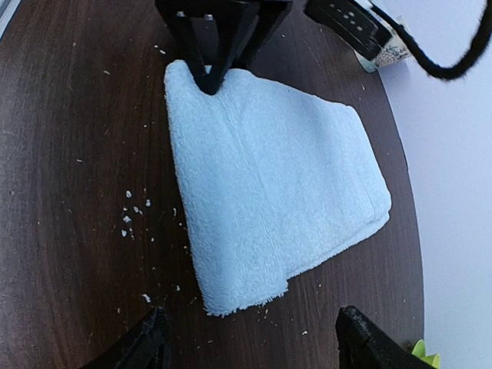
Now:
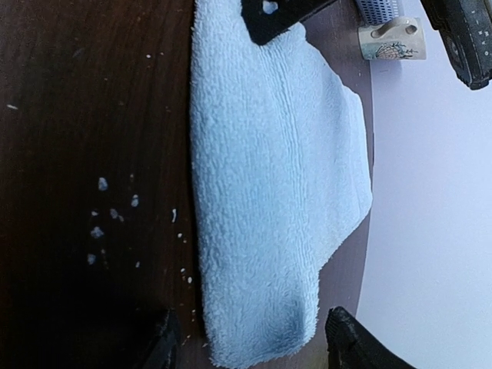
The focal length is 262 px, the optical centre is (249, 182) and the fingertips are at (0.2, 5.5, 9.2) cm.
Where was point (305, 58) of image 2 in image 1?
[263, 91]
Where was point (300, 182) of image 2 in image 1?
[271, 183]
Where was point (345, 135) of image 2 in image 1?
[333, 142]
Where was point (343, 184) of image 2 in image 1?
[342, 184]
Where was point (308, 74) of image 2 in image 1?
[269, 102]
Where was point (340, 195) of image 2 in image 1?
[341, 194]
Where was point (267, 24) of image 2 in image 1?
[210, 80]
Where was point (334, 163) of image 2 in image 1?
[325, 167]
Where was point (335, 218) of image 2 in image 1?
[339, 214]
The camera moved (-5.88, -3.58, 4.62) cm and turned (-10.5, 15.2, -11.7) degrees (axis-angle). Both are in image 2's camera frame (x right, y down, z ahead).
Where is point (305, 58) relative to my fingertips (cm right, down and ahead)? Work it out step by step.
In image 1: (263, 91)
Lens distortion: large, but it has little effect on this depth
Without the rotation = (263, 91) rotated by (10.5, -15.2, 11.7) degrees = (217, 29)
Parallax in x = 217 - 305 = -88 px
Pixels from centre = 217 - 249 = -32 px
Depth = (focal length * move right - pixels from centre * move ahead) / parallax = (262 * (-5.88) - (-32) * 4.62) / (-88) = (-1540.56 - (-147.84)) / (-88) = -1392.72 / (-88) = 15.8 cm
Right of the camera ~ 3.7 cm
Down from the camera ~ -8.3 cm
Offset = (right, down, depth) - fingertips = (3.7, -8.3, 15.8) - (0.2, 5.5, 9.2) = (3.5, -13.8, 6.6) cm
Between the fingers? no
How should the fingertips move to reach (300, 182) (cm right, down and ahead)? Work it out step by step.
In image 1: (271, 183)
Lens distortion: small
Without the rotation = (271, 183) rotated by (10.5, -15.2, 11.7) degrees = (205, 132)
Parallax in x = 205 - 300 = -95 px
Pixels from centre = 205 - 249 = -44 px
Depth = (focal length * move right - pixels from centre * move ahead) / parallax = (262 * (-5.88) - (-44) * 4.62) / (-95) = (-1540.56 - (-203.28)) / (-95) = -1337.28 / (-95) = 14.1 cm
Right of the camera = (x - centre x) * depth / focal length = (300 - 249) * 14.1 / 262 = 2.7 cm
Down from the camera = (y - centre y) * depth / focal length = (182 - 182) * 14.1 / 262 = 0.0 cm
Offset = (right, down, depth) - fingertips = (2.7, 0.0, 14.1) - (0.2, 5.5, 9.2) = (2.5, -5.5, 4.9) cm
Between the fingers? no
